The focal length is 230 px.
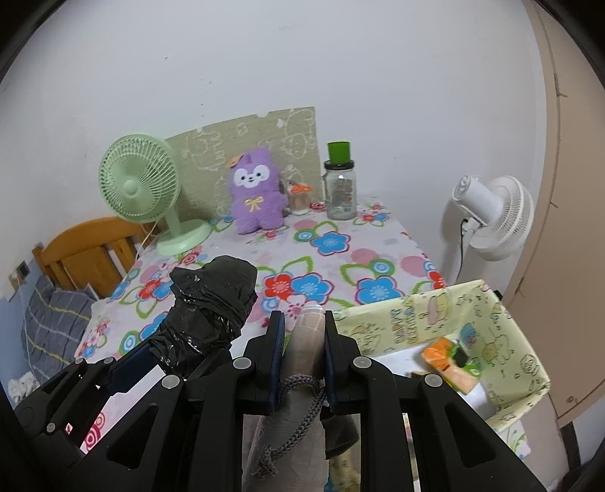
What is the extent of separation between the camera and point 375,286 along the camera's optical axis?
363mm

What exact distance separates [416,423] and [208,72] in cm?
73.5

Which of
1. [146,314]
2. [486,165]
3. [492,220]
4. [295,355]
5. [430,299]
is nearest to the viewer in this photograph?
[295,355]

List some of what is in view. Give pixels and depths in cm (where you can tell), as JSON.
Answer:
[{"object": "thin beige roll", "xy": [308, 341], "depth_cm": 9.6}, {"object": "grey cord", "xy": [306, 424]}, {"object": "yellow fabric box", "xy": [502, 321]}]

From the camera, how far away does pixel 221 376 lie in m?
0.070

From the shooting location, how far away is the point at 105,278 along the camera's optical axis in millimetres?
745

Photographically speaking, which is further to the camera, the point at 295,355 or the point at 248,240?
the point at 248,240

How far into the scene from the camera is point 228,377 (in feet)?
0.230

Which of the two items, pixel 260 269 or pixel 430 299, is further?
pixel 260 269

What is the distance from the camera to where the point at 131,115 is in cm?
46.2

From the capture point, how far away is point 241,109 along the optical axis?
0.518 metres

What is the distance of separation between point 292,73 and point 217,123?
0.799ft

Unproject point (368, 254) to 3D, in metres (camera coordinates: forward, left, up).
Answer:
(0.434, -0.130, 0.009)

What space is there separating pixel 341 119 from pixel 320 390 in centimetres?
64.6

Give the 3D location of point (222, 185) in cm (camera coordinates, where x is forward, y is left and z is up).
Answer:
(63.6, 23.1, 21.9)

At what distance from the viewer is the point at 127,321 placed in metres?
0.355

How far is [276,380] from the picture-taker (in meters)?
0.076

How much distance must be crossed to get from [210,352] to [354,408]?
8.3 centimetres
